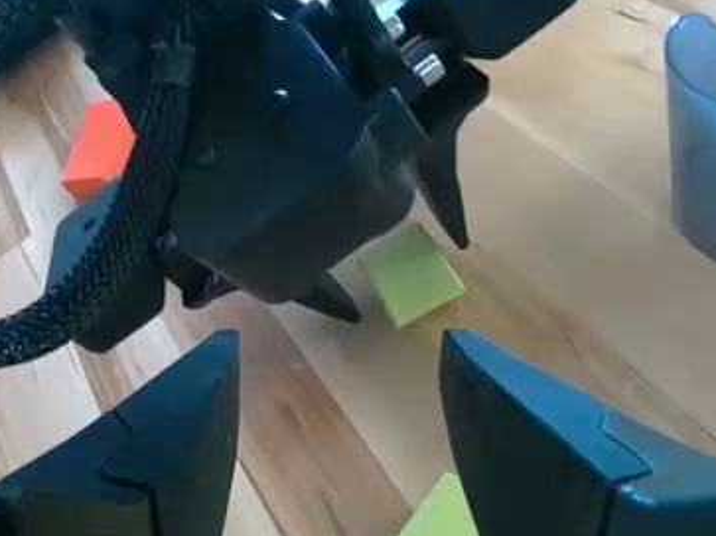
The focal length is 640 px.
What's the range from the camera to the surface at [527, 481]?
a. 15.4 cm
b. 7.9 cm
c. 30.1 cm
b
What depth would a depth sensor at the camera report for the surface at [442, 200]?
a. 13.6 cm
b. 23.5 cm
b
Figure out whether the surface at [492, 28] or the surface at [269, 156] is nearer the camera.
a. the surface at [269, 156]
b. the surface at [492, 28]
a
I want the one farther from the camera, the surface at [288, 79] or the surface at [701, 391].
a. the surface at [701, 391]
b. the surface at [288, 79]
a
